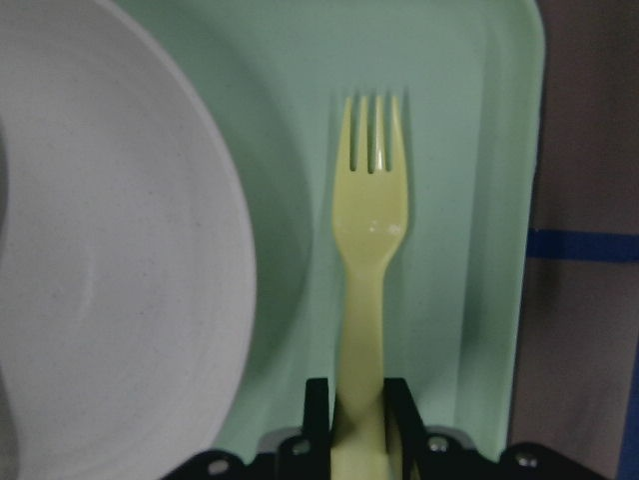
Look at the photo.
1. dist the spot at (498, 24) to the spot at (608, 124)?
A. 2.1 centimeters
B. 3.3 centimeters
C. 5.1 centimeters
C. 5.1 centimeters
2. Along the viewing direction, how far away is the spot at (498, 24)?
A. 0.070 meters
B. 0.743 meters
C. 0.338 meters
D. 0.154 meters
D. 0.154 meters
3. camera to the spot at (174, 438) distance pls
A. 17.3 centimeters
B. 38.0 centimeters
A. 17.3 centimeters
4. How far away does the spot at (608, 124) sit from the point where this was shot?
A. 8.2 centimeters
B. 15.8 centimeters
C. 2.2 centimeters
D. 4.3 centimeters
B. 15.8 centimeters
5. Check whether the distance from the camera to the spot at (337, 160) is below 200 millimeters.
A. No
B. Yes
B. Yes
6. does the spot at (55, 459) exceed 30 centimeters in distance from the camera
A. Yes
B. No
B. No
